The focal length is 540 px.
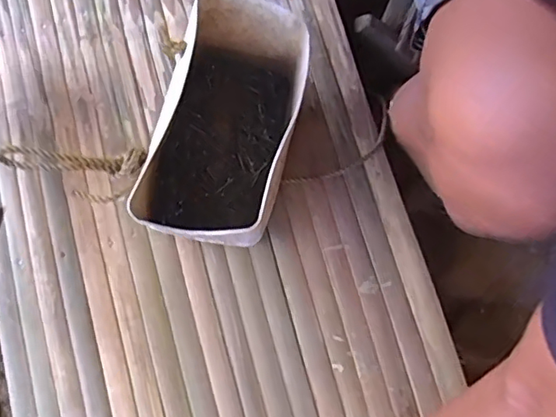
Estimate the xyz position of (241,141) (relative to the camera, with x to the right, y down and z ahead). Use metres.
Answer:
(-0.036, -0.064, 0.516)

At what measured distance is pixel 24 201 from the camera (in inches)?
19.22

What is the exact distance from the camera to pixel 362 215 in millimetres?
536

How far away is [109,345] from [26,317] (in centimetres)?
7.9

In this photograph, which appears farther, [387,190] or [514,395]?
[387,190]

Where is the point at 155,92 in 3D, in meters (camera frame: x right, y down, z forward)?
(-0.124, -0.117, 0.529)

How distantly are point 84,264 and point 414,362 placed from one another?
1.030 feet

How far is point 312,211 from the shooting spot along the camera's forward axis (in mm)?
530

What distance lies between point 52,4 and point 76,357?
358 mm

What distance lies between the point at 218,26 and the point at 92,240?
8.99 inches

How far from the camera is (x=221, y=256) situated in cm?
50.7

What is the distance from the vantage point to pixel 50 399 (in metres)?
0.465

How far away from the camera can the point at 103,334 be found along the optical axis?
0.482 meters

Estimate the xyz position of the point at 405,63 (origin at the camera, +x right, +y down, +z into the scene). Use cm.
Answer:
(13.7, -16.0, 60.8)

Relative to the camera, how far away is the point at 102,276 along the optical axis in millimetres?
490

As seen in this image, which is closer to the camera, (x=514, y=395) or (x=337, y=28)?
(x=514, y=395)

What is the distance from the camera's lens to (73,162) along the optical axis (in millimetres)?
388

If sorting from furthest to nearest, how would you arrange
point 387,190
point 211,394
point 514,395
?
point 387,190 → point 211,394 → point 514,395

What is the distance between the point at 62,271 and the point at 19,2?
11.31 inches

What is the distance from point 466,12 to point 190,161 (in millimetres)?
275

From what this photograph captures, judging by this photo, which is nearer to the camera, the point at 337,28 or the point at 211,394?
the point at 211,394

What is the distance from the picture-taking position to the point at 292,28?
17.85 inches

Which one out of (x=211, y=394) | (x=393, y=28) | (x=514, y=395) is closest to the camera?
(x=514, y=395)
